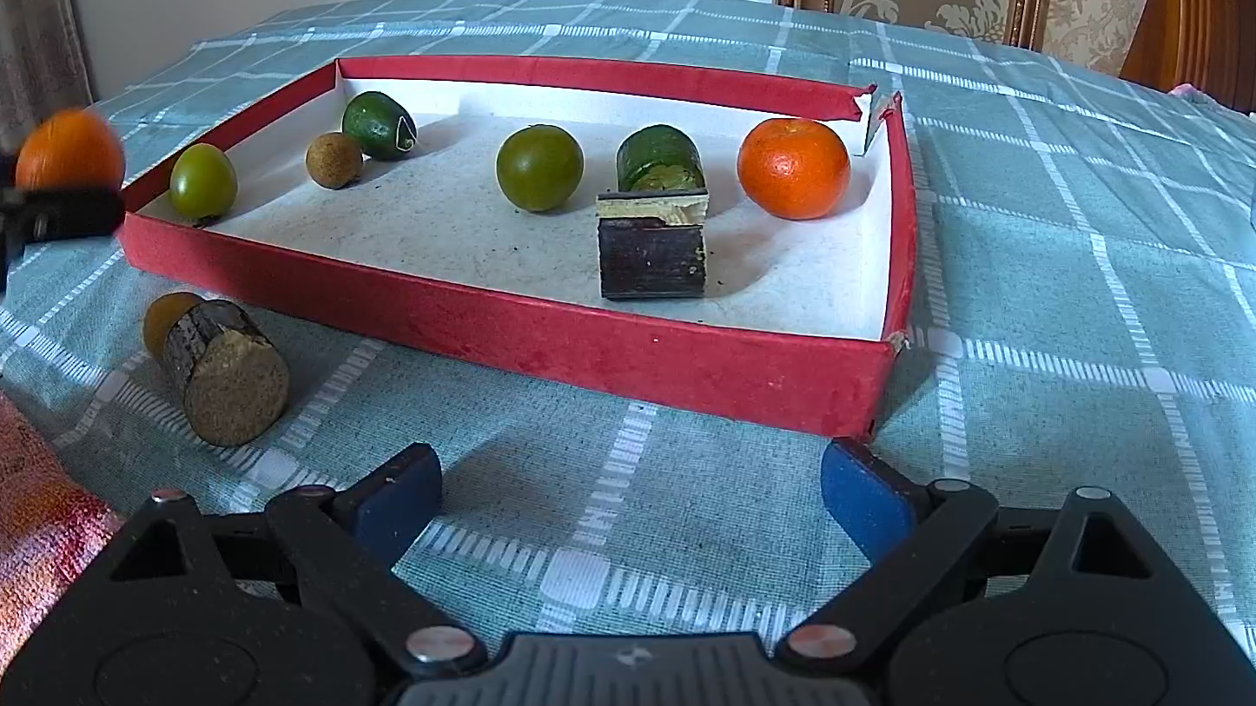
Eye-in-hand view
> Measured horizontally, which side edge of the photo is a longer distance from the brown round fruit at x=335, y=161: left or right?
Right.
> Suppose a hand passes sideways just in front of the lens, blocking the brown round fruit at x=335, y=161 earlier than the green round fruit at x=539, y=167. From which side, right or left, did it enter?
Left.
